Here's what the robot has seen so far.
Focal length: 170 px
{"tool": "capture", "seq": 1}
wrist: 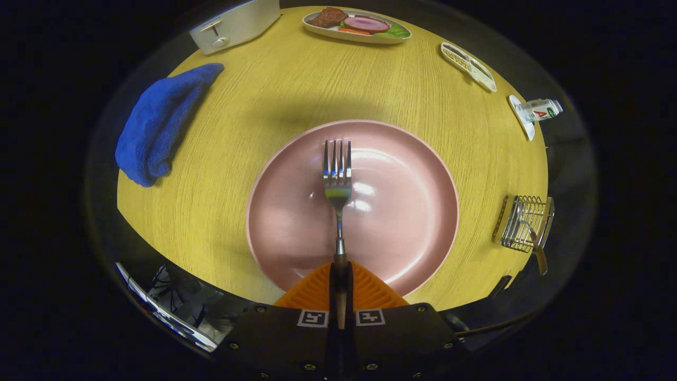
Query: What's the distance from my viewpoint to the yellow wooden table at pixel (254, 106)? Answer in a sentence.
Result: It's about 15.8 centimeters away.
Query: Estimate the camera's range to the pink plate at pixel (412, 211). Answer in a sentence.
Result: It's about 17.6 centimeters away.
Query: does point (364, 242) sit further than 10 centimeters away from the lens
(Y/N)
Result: Y.
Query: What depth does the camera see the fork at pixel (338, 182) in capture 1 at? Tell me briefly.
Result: Close to 14.6 centimeters.
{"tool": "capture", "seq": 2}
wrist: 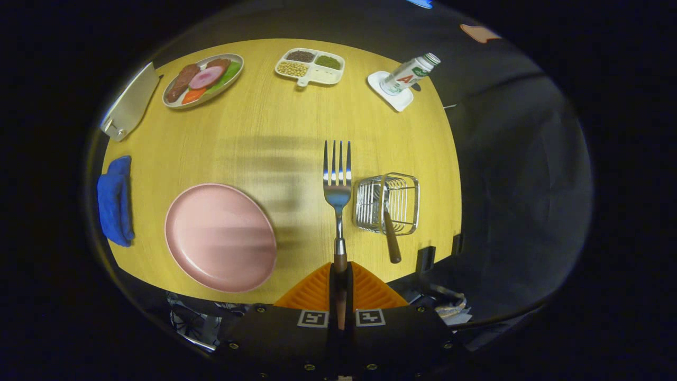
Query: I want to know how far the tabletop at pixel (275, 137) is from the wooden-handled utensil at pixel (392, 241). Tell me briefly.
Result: Somewhere around 28.0 centimeters.
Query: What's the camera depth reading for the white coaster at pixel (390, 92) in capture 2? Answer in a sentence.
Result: I'd say 38.2 centimeters.
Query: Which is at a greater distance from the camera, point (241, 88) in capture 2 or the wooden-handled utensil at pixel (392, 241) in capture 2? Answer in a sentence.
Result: It would be point (241, 88) in capture 2.
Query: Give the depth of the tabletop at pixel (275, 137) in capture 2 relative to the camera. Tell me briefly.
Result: Somewhere near 28.8 centimeters.
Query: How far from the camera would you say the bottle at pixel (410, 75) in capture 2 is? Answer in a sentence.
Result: The depth is 28.7 centimeters.
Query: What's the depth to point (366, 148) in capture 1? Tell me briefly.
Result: About 16.3 centimeters from the camera.
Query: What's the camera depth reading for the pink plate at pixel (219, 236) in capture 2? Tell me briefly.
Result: Roughly 23.3 centimeters from the viewpoint.
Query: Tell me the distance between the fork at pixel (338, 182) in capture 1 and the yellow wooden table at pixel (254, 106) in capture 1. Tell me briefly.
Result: Roughly 14.8 centimeters.
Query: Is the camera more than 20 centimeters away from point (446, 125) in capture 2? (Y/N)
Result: Y.
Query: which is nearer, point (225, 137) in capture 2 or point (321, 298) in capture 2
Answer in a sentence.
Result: Point (321, 298) in capture 2 is closer.
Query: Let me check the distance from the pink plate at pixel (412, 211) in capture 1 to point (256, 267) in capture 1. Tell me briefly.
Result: Approximately 19.0 centimeters.
